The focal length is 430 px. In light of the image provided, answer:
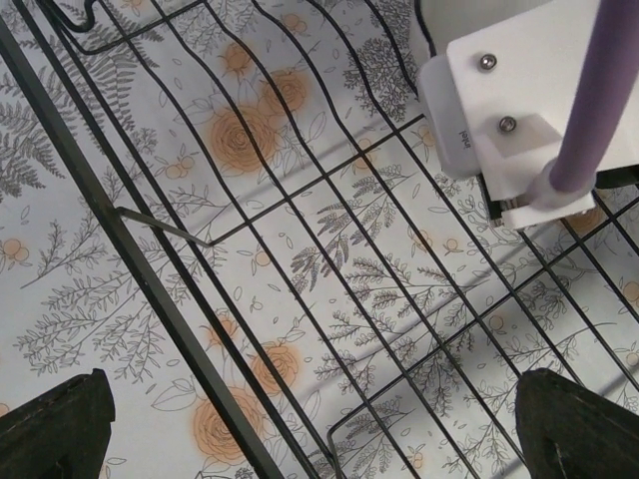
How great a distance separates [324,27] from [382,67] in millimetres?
48

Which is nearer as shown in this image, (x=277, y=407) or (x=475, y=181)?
(x=277, y=407)

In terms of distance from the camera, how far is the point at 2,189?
252 mm

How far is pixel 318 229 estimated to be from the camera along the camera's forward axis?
0.880ft

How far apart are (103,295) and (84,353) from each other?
3.4 cm

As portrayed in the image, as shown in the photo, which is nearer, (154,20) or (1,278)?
(1,278)

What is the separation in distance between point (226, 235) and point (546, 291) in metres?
0.204

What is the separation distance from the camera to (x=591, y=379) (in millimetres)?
271

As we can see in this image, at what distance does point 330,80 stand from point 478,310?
0.175 m

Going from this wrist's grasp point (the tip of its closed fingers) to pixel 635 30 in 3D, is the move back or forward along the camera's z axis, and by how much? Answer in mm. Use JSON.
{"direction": "back", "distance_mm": 34}

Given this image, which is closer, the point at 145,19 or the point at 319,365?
the point at 319,365

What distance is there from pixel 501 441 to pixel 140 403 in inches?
8.40

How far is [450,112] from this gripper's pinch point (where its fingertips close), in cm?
9.6

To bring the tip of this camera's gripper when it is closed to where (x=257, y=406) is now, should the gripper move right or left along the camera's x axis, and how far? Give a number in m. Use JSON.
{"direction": "left", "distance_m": 0.035}

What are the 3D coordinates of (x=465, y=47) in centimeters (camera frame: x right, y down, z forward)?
(4.5, -5.9, 13.4)

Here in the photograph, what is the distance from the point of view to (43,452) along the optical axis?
0.232ft

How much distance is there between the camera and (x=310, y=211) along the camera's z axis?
0.269 meters

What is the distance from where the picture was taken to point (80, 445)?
0.082 m

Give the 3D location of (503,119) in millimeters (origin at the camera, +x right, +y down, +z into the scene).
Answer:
(55, -36, 131)

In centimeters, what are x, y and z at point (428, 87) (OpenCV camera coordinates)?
(3.5, -4.9, 14.0)

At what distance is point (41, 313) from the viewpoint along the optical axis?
244mm

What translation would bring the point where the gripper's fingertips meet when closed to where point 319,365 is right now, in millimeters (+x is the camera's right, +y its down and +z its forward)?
(1, 40, 161)

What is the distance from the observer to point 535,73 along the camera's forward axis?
0.425 feet

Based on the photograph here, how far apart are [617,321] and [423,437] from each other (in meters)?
0.144

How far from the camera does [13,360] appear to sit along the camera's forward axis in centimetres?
23.9
